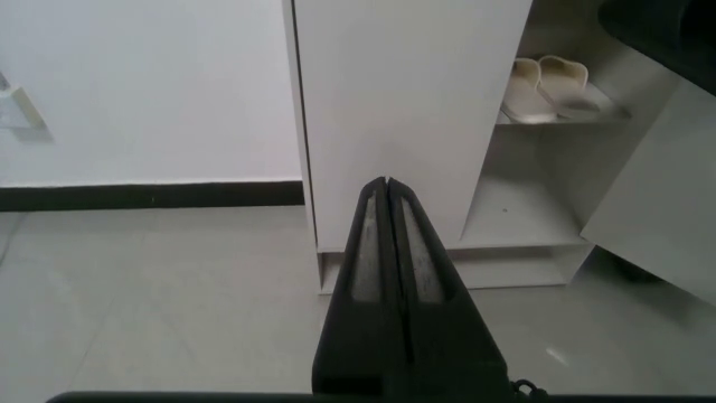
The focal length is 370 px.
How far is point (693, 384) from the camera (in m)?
0.562
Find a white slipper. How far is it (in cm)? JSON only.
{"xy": [565, 74], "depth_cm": 54.7}
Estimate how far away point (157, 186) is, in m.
0.760
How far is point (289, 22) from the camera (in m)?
0.331
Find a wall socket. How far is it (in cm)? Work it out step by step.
Pixel: (20, 116)
Edges: (21, 87), (21, 128)
Size in pixels = 128 − 87 = 41 px
True size ≈ 7.1 cm
Depth = focal length × true size ÷ size in pixels = 370 × 7.1 ÷ 41 = 64.1 cm
